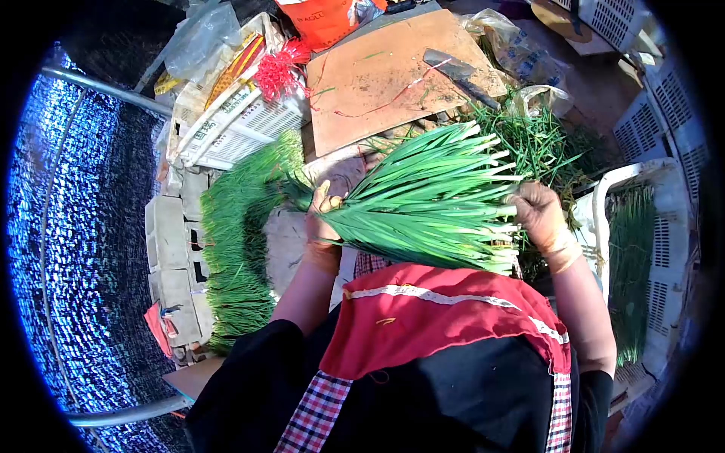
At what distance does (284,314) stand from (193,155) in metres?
0.855

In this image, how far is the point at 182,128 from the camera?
0.805 metres

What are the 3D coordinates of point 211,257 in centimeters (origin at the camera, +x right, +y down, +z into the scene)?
(-84.3, 21.2, 108.9)

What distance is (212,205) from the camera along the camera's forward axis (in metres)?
1.093

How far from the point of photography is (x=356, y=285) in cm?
23.0

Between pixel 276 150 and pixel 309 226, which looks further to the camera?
pixel 276 150

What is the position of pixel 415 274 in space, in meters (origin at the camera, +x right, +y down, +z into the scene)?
(0.051, 0.052, 0.215)

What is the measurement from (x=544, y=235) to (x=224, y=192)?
1279mm

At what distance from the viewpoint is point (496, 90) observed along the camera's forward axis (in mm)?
430

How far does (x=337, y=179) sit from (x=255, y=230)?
0.488 meters

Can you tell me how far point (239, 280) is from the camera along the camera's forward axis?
0.994m

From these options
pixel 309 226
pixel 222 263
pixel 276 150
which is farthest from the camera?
pixel 222 263

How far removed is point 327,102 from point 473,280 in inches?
25.46

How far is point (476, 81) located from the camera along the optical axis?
45.9cm

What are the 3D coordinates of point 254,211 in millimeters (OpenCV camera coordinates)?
(-499, -39, 985)

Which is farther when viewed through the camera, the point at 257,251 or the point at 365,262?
the point at 257,251

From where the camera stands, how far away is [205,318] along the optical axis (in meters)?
0.958

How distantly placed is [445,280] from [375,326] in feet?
0.263

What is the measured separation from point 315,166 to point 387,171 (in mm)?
645

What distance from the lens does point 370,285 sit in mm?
220

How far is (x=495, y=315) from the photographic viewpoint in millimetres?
140

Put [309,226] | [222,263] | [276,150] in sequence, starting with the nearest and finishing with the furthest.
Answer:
[309,226] < [276,150] < [222,263]
